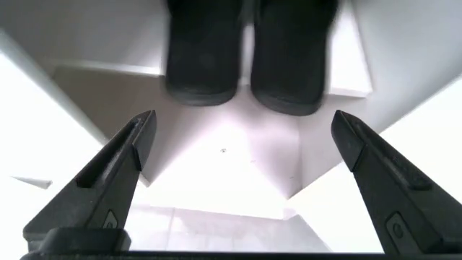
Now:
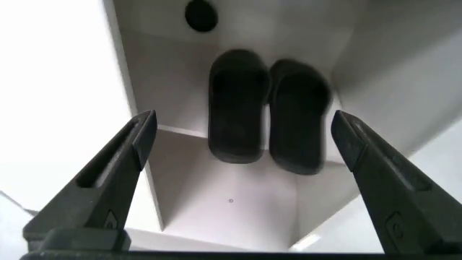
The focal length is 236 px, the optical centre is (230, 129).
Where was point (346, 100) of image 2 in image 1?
[362, 9]
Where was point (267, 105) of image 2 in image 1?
[250, 22]
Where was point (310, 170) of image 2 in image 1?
[303, 109]
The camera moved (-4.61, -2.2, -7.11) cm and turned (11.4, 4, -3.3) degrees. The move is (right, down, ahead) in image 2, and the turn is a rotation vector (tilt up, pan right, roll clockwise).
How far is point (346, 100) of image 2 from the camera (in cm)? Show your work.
In image 1: (362, 9)
Lens distortion: small
With the camera's turn undone = (362, 9) rotated by (-11.4, -4, 3.3) degrees = (337, 73)
Parallax in y = 73 - 100 = -27 px
Pixels from centre = 73 - 129 = -56 px
Depth = (focal length * move down - pixels from centre * move ahead) / parallax = (236 * (-2.2) - (-56) * (-7.11)) / (-27) = (-519.2 - 398.16) / (-27) = -917.36 / (-27) = 34.0 cm
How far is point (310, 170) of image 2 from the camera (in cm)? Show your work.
In image 1: (303, 109)
Lens distortion: small
With the camera's turn undone = (303, 109) rotated by (-11.4, -4, 3.3) degrees = (285, 160)
Parallax in x = 285 - 310 = -25 px
Pixels from centre = 285 - 230 = 55 px
Depth = (focal length * move right - pixels from centre * move ahead) / parallax = (236 * (-4.61) - 55 * (-7.11)) / (-25) = (-1087.96 - (-391.05)) / (-25) = -696.91 / (-25) = 27.9 cm
